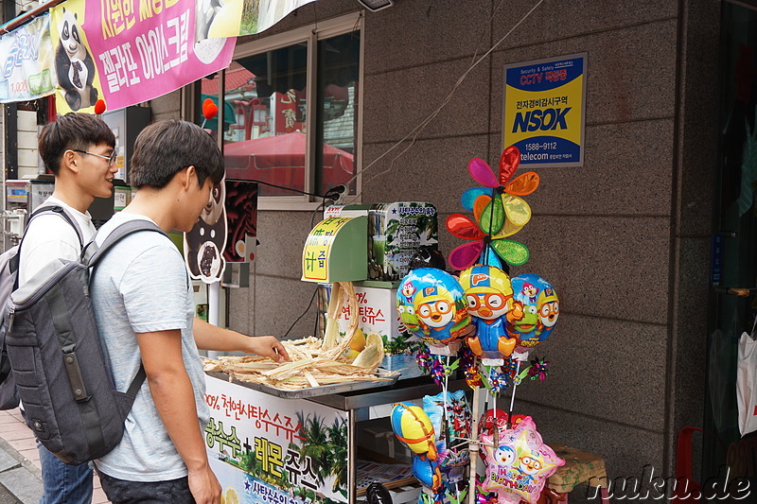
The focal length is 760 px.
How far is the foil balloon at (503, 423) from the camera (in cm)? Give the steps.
Edge pixels: (479, 425), (527, 416)
Real span: about 19.3 cm
Apparent span = sqrt((527 - 479)^2 + (425 - 416)^2) = 49 px
Distance = focal length * real span / apparent span = 760 * 19.3 / 49 = 299.3 cm
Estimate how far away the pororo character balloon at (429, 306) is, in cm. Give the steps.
Edge pixels: (433, 268), (433, 353)
Real span: about 31.8 cm
Apparent span = 353 - 268 = 85 px
Distance = focal length * real span / apparent span = 760 * 31.8 / 85 = 284.3 cm
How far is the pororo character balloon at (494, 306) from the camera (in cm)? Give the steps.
Edge pixels: (486, 265), (498, 360)
Real span: about 35.7 cm
Apparent span = sqrt((498 - 486)^2 + (360 - 265)^2) = 96 px
Distance = focal length * real span / apparent span = 760 * 35.7 / 96 = 282.6 cm
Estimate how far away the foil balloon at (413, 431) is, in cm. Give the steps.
Edge pixels: (394, 404), (435, 460)
Real span: about 26.6 cm
Apparent span = sqrt((435 - 394)^2 + (460 - 404)^2) = 69 px
Distance = focal length * real span / apparent span = 760 * 26.6 / 69 = 293.0 cm
